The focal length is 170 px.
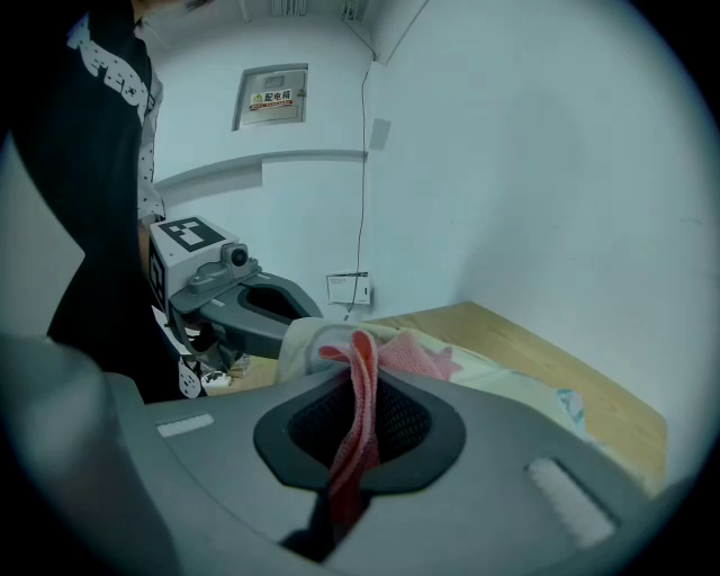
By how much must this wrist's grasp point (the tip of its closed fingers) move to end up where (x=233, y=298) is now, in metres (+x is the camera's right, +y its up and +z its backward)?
(-0.102, 0.041, -0.017)

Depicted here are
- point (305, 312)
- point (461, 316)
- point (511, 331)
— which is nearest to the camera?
point (305, 312)

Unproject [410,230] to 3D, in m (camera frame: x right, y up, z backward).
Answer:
(0.230, 0.262, -0.777)

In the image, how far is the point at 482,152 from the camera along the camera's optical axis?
0.35 m

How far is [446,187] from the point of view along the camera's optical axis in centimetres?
52.7

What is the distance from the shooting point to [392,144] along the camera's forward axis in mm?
785

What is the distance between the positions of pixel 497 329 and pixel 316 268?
1030mm

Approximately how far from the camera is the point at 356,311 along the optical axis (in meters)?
1.24

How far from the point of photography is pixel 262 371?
0.25 m

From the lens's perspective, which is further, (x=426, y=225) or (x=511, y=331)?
(x=426, y=225)

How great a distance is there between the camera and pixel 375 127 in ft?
2.60

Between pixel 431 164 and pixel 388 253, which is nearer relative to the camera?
pixel 431 164

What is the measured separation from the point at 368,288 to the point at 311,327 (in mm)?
1030

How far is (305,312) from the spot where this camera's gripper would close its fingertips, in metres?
0.06

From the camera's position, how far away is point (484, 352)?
0.922ft

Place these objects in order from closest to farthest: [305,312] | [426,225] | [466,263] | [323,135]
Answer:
[305,312] → [466,263] → [426,225] → [323,135]

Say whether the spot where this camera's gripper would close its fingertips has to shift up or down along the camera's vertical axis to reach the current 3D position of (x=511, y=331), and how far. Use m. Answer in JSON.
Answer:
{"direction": "down", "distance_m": 0.062}

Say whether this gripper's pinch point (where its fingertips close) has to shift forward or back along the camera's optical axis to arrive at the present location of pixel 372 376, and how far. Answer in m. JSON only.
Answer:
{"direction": "back", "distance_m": 0.028}

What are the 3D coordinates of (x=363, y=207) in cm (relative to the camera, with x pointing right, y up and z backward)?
(1.2, 51.4, -107.3)

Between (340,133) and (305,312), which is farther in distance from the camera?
(340,133)

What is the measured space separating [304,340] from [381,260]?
102.2 cm

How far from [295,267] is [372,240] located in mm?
559

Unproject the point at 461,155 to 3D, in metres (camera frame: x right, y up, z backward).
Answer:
(0.324, 0.419, -0.426)

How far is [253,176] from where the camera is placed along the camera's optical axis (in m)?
0.89

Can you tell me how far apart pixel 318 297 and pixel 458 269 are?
3.006ft

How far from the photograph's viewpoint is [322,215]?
103.0cm

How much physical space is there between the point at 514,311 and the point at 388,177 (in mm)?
906
